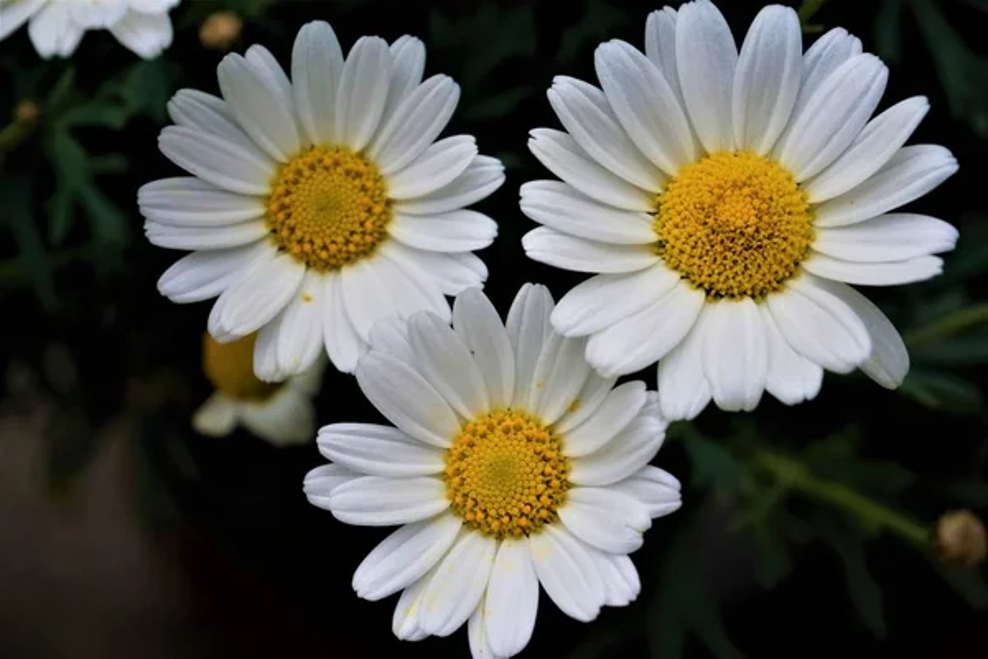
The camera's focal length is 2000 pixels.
To pick up the green stem at pixel x=842, y=498, how wide is it across? 0.2 centimetres
Work out how long the white petal at pixel x=890, y=186 is. 1.4 centimetres
I'd like to know the width of the yellow disc floret at pixel x=735, y=224. 1.5 centimetres
How much distance separates the camera from the yellow disc floret at pixel x=735, y=224? 18.6 centimetres
Confirm or deny: the daisy flower at pixel x=320, y=196 is wider than 2 centimetres. yes
what is distance between the white petal at pixel x=890, y=186 and the green stem at pixel x=842, y=498 4.9 centimetres
Which is the far one, the green stem at pixel x=842, y=498 or the white petal at pixel x=890, y=186? the green stem
How much is the distance from the yellow disc floret at pixel x=735, y=224 to the daisy flower at pixel x=320, y=196? 4.2 centimetres
